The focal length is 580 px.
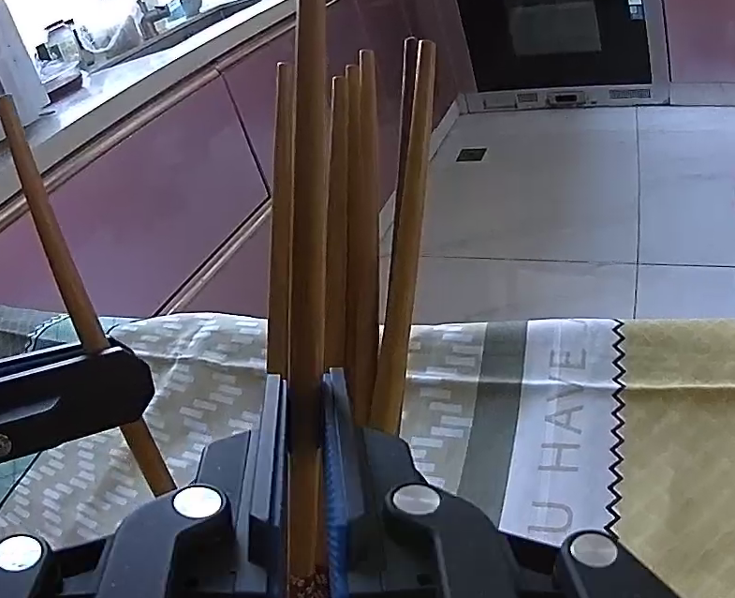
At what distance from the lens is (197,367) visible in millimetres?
351

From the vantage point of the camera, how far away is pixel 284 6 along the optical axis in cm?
122.7

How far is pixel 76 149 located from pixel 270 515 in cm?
86.3

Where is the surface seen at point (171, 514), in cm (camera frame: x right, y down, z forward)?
(-2.7, 3.2, 7.6)

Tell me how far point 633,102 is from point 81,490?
233.6cm

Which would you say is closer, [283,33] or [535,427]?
[535,427]

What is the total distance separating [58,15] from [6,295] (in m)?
1.14

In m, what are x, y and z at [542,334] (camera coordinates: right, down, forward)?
(0.093, 0.020, 0.297)

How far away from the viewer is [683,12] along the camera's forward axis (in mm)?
1729

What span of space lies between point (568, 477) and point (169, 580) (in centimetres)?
21.6

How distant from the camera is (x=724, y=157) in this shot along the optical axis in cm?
163.9

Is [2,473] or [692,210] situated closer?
[2,473]

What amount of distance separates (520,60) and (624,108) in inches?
18.58

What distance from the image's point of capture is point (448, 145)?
7.260 ft

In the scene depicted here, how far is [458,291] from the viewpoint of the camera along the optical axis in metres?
1.53

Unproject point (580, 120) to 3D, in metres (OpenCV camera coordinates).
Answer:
(0.854, -0.680, 2.087)

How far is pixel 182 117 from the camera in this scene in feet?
3.23

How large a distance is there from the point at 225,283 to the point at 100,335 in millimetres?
1015

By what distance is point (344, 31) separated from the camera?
4.962ft

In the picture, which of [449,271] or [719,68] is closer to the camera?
[449,271]

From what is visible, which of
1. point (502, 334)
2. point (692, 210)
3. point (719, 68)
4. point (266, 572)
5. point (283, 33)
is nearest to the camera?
point (266, 572)

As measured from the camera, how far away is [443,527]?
0.253 ft

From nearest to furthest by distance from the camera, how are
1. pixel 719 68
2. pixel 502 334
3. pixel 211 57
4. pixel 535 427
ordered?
pixel 535 427 → pixel 502 334 → pixel 211 57 → pixel 719 68
